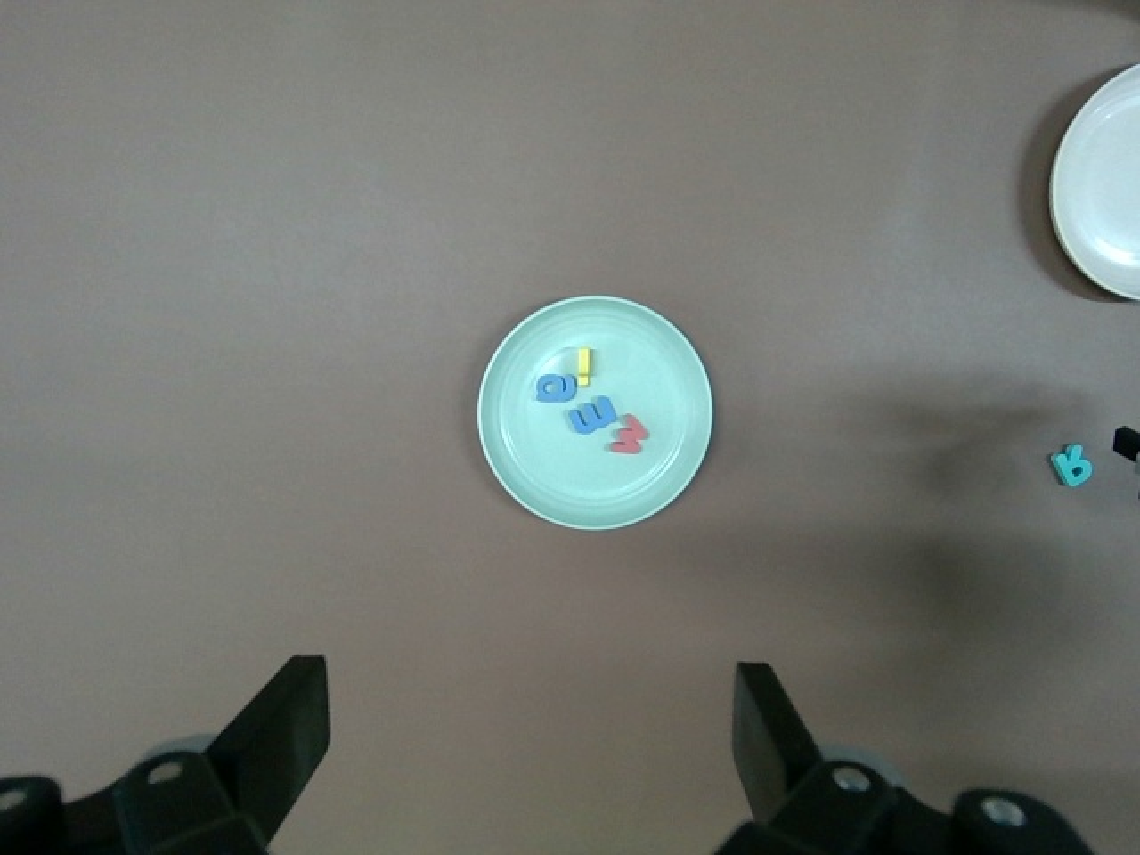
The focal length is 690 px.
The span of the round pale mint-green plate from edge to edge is 0.199 metres.
